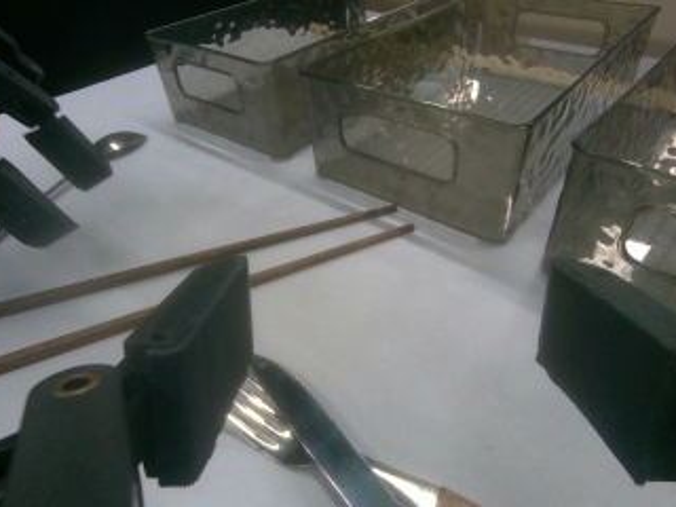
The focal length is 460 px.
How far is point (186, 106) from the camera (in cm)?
40.0
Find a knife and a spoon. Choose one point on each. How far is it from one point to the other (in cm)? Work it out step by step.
Knife: pixel (343, 467), depth ~ 16.7 cm
Spoon: pixel (117, 142), depth ~ 39.2 cm
Difference in the image plane ~ 26.4 cm
Depth difference = 39.2 - 16.7 = 22.5 cm
Distance = sqrt(difference in the image plane**2 + depth difference**2) = sqrt(26.4**2 + 22.5**2) = 34.7 cm
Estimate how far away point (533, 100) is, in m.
0.417
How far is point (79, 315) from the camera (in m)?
0.248
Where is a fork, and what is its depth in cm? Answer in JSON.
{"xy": [256, 421], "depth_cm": 19.4}
